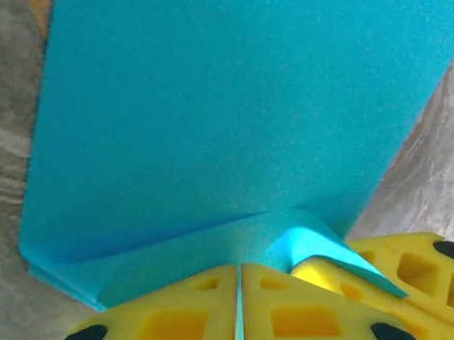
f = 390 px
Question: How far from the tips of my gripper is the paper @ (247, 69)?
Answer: approximately 5.4 centimeters

